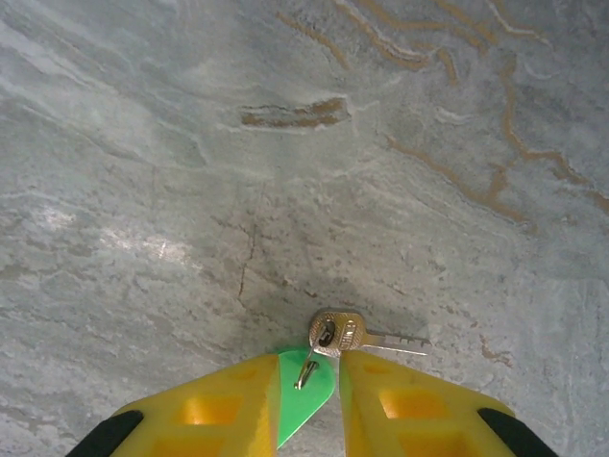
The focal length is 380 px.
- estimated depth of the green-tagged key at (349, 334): 10.3cm
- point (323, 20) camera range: 7.9cm
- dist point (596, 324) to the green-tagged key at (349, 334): 7.5cm
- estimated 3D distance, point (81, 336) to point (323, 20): 10.0cm
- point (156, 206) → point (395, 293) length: 6.6cm
